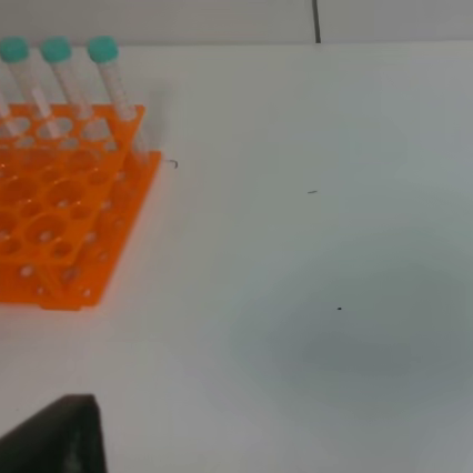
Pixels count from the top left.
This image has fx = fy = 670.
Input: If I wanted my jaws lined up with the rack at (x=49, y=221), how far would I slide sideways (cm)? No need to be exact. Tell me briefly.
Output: From here, 21 centimeters left.
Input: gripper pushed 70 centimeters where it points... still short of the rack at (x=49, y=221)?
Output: no
